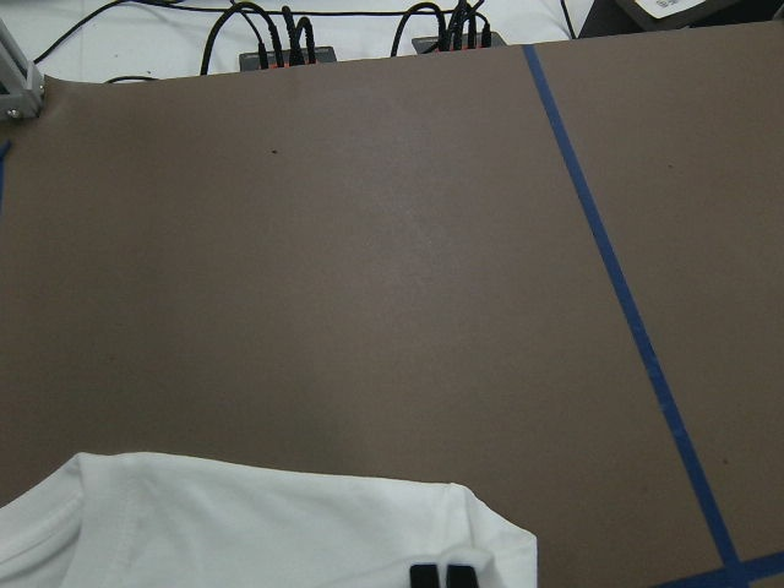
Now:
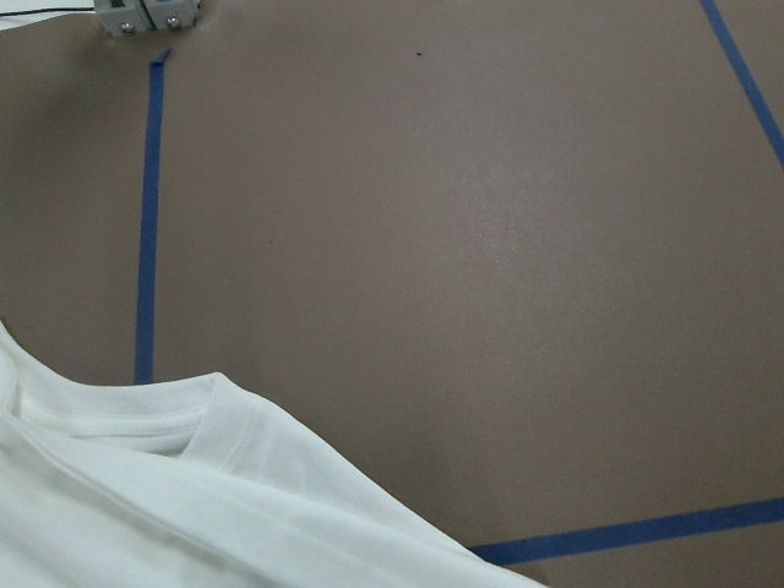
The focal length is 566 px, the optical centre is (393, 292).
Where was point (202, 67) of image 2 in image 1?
[46, 162]
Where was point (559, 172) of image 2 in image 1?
[405, 276]
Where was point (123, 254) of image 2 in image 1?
out of view
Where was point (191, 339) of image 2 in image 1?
[24, 470]
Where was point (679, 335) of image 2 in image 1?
[508, 441]
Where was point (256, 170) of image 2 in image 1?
[100, 279]
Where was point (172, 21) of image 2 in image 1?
[12, 113]
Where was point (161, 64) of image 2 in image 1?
[2, 158]
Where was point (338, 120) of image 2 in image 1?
[189, 222]
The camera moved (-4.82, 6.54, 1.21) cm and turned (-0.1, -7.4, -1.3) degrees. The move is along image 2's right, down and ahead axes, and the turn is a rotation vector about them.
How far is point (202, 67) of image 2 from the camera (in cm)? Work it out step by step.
Match in image 1: (46, 162)
Lens distortion: small
Corrected for the turn = (46, 162) rotated by (0.1, 7.4, 1.3) degrees = (142, 163)
Parallax in y = 163 - 67 = 96 px
Pixels from centre = 163 - 292 = -129 px
Depth = (focal length · move down - pixels from centre · move ahead) / parallax = (566 · 6.54 - (-129) · 1.21) / 96 = (3701.64 - (-156.09)) / 96 = 3857.73 / 96 = 40.2 cm
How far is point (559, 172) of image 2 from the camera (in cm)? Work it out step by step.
Match in image 1: (405, 276)
Lens distortion: small
Corrected for the turn = (405, 276) rotated by (0.1, 7.4, 1.3) degrees = (479, 276)
Parallax in y = 276 - 172 = 104 px
Pixels from centre = 276 - 292 = -16 px
Depth = (focal length · move down - pixels from centre · move ahead) / parallax = (566 · 6.54 - (-16) · 1.21) / 104 = (3701.64 - (-19.36)) / 104 = 3721 / 104 = 35.8 cm
